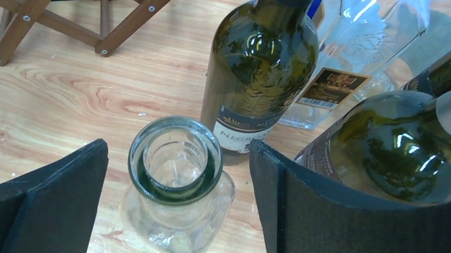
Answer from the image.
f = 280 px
Q1. Relative to my gripper, is the wine bottle at 392,150 on the left or the right? Tell me briefly.
A1. Right!

Q2. Give the depth of the wine bottle at 392,150 relative to the camera. [cm] Answer in a sentence.
A2. The depth is 15.5 centimeters.

